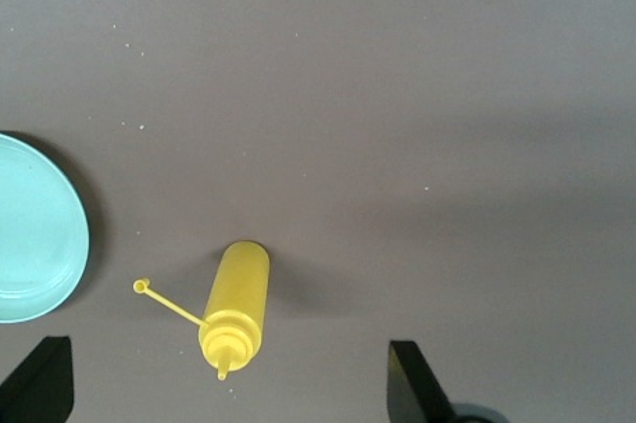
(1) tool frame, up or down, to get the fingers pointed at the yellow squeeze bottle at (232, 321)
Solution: down
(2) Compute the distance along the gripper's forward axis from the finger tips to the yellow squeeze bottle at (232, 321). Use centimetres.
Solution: 22.3
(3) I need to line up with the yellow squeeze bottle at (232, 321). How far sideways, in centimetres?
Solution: 1.6 left
